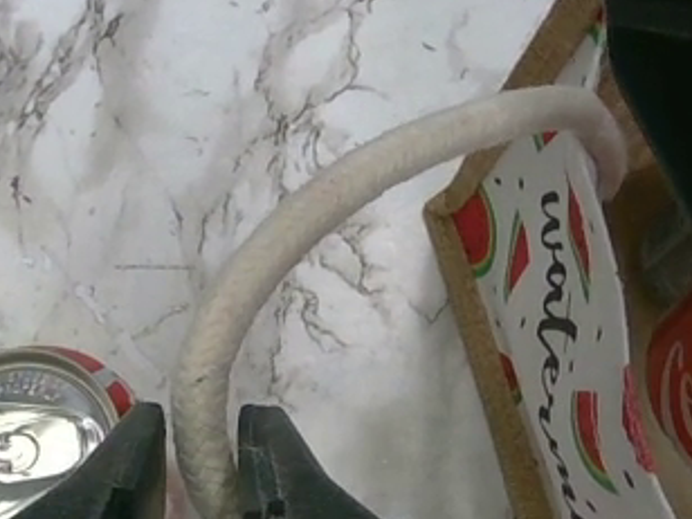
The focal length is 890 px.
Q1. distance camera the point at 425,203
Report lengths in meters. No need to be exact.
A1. I'd estimate 0.37 meters.

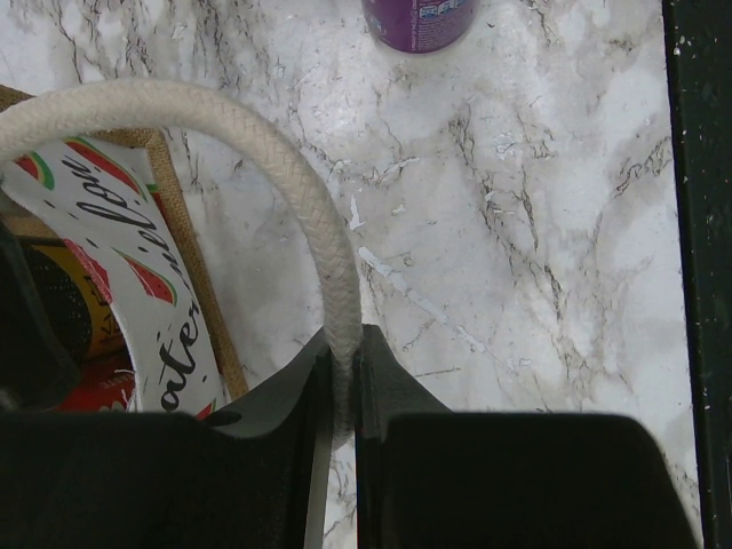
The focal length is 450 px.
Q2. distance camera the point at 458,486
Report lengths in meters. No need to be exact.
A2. I'd estimate 0.03 meters.

